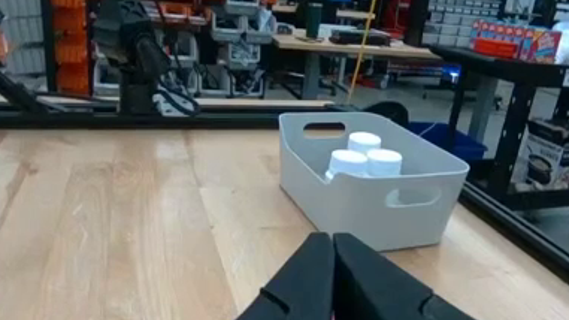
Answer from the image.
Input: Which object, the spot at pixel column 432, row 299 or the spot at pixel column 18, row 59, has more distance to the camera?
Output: the spot at pixel column 18, row 59
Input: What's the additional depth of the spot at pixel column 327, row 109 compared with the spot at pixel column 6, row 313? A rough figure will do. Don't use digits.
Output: fifty-eight centimetres
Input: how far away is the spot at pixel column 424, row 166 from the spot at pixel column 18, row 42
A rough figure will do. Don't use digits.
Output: three hundred fifteen centimetres
